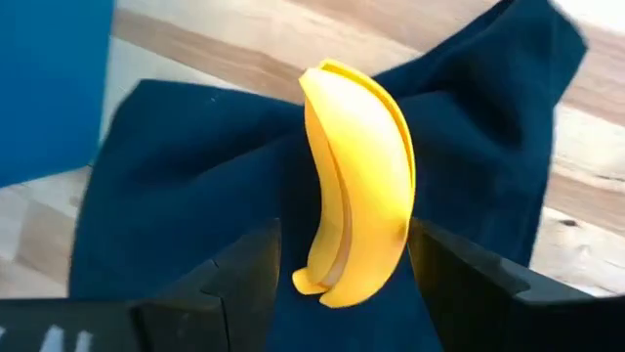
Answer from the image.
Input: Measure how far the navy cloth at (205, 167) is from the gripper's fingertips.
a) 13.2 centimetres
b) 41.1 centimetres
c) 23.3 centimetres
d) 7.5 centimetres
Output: d
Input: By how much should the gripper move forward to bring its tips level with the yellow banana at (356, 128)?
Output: 0.6 centimetres
